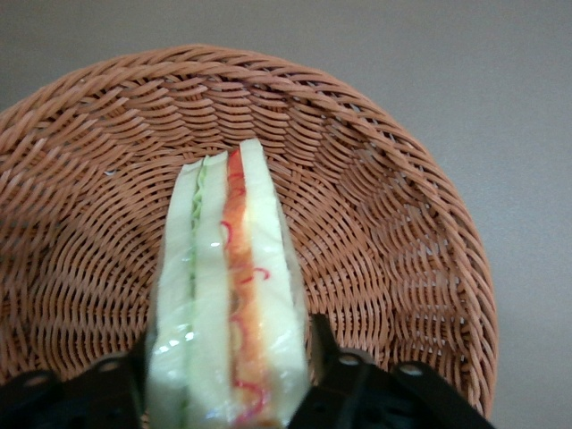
Q: Point to the round reddish-brown wicker basket.
A: column 393, row 224
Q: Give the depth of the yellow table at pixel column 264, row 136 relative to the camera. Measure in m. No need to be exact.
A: I can't spot any yellow table.
Q: Can you tell me whether the surface at column 290, row 76 or the surface at column 370, row 382 is closer to the camera?
A: the surface at column 370, row 382
Q: I'm wondering how far the sandwich at pixel column 224, row 296 is from the surface at column 244, row 354. Measure in m. No need to be exact.
A: 0.02 meters
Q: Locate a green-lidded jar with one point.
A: I'd need a view that shows the green-lidded jar, and this one doesn't.
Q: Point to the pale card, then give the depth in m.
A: This photo doesn't show any pale card.
